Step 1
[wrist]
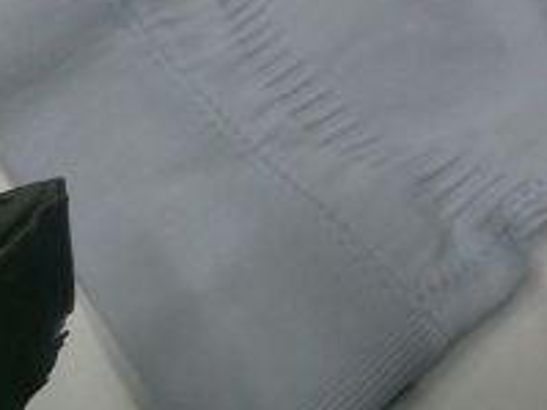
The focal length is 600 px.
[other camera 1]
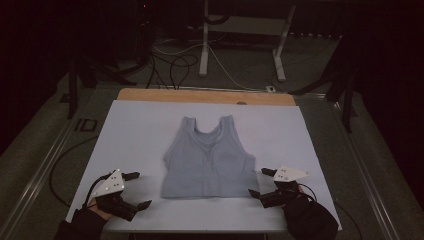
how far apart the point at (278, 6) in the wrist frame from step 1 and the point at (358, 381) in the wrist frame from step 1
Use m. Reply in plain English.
Straight-line distance, the point at (278, 6) in the wrist frame from step 1 to the point at (358, 381) in the wrist frame from step 1: 0.114 metres.
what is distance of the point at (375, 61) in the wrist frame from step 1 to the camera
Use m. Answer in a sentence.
The point at (375, 61) in the wrist frame from step 1 appears at a camera distance of 0.175 metres.
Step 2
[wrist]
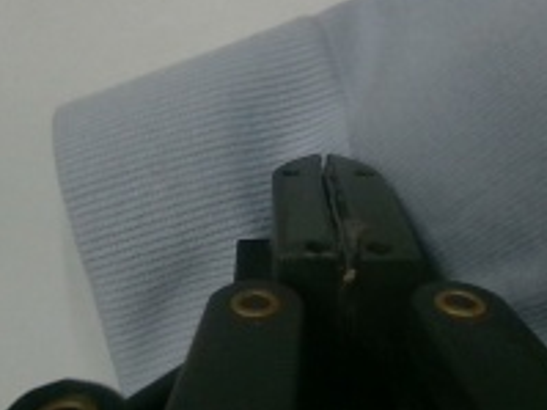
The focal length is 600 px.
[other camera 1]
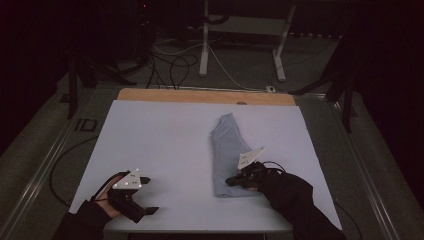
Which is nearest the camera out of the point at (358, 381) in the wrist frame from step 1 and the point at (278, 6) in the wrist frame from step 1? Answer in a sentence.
Between the point at (358, 381) in the wrist frame from step 1 and the point at (278, 6) in the wrist frame from step 1, the one closer to the camera is the point at (358, 381) in the wrist frame from step 1.
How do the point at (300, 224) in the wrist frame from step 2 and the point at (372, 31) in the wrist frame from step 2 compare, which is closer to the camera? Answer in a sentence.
Between the point at (300, 224) in the wrist frame from step 2 and the point at (372, 31) in the wrist frame from step 2, the one that comes first in depth is the point at (300, 224) in the wrist frame from step 2.
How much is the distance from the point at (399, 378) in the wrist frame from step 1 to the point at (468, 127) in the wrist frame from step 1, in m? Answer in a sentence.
The estimated distance from the point at (468, 127) in the wrist frame from step 1 to the point at (399, 378) in the wrist frame from step 1 is 0.072 metres.
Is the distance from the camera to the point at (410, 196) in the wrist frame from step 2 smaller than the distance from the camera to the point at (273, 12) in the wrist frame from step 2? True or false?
true
